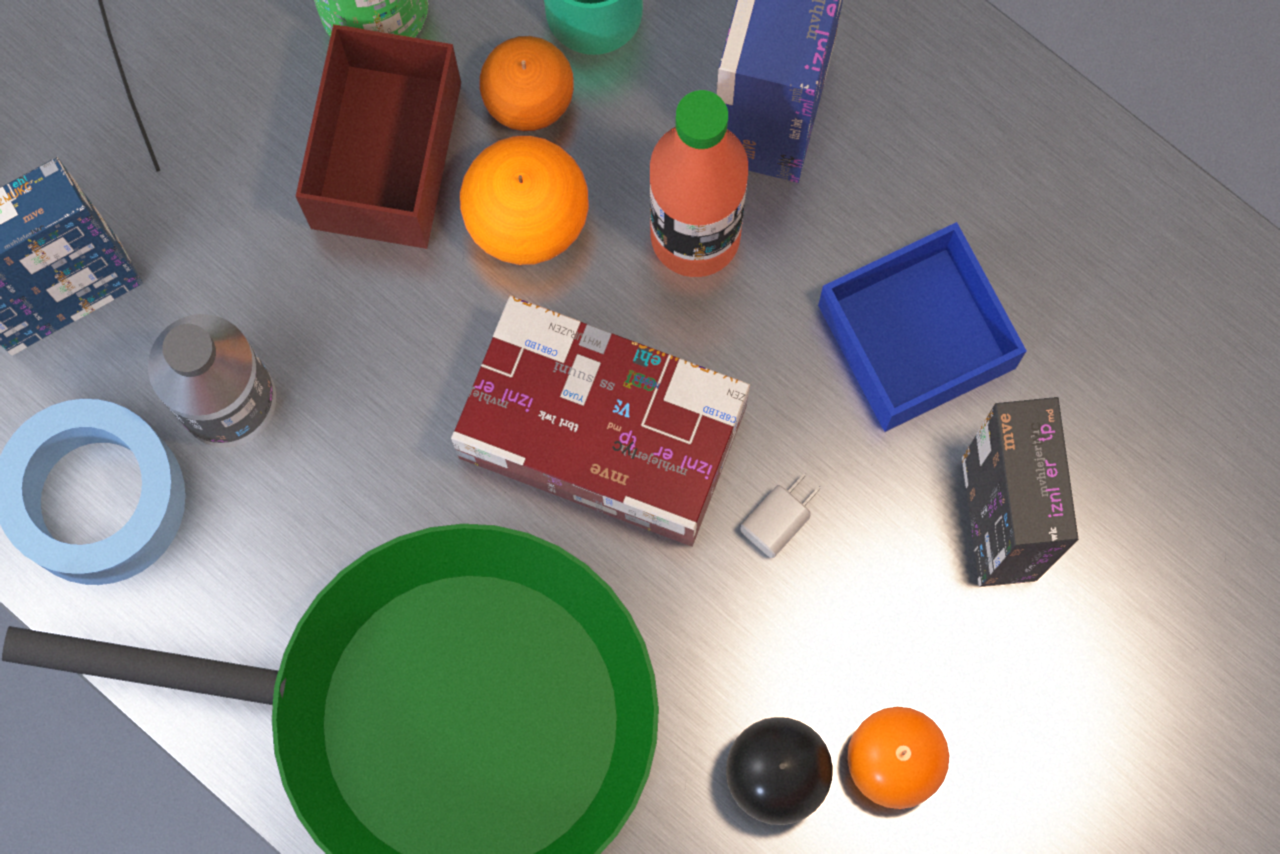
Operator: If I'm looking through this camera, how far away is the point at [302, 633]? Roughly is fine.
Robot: 1.5 m.
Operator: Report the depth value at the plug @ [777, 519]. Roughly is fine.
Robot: 1.5 m.
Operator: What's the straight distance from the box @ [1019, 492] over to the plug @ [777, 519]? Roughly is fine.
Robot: 0.2 m.
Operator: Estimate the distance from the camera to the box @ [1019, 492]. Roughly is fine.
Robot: 1.4 m.
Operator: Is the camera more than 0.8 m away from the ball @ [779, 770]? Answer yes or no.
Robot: Yes.
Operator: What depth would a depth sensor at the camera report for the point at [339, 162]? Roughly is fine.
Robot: 1.6 m.
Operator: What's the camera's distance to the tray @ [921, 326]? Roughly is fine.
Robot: 1.6 m.
